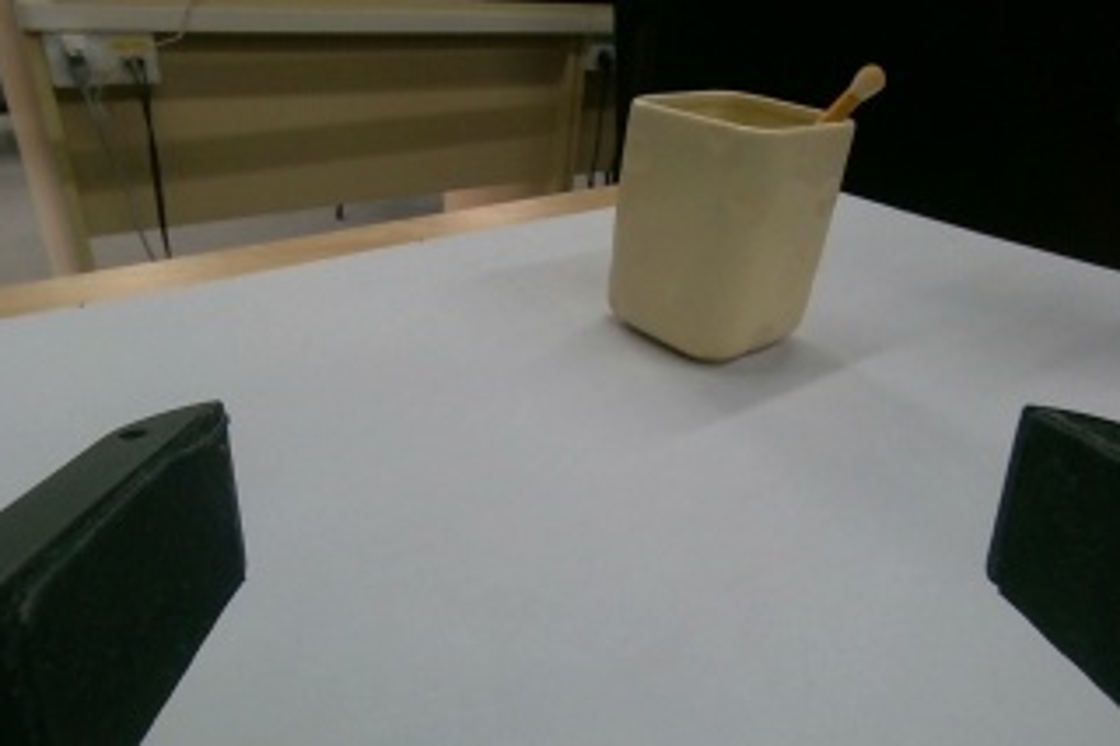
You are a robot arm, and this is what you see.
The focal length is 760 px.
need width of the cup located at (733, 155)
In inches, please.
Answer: 4.0
